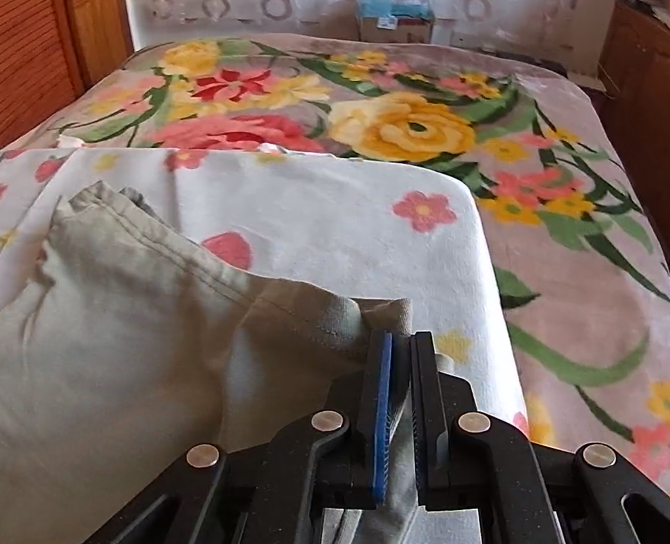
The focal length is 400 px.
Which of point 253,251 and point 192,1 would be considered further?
point 192,1

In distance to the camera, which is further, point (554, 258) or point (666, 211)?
point (666, 211)

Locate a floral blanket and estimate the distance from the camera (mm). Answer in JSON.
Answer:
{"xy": [406, 123], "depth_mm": 794}

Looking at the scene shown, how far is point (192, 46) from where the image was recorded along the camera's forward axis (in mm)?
1079

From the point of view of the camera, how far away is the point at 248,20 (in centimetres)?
171.7

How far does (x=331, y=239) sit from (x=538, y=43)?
1922 mm

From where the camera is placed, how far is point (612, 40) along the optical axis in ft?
4.27

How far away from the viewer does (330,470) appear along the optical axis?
2.72 inches

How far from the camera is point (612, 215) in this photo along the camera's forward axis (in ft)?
2.06

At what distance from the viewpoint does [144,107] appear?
852 millimetres

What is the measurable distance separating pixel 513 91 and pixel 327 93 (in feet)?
1.63

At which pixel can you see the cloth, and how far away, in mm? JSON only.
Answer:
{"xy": [144, 339], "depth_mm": 172}

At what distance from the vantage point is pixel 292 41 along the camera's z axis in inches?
43.18

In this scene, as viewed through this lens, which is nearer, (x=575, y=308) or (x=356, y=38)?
(x=575, y=308)

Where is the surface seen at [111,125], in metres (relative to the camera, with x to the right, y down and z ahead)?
(-0.537, -0.325, 0.808)

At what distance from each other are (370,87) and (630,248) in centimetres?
67.8

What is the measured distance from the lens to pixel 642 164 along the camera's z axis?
119.2 cm

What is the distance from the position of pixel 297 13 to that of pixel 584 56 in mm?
1422

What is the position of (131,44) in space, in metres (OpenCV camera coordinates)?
(-1.183, -1.200, 1.792)
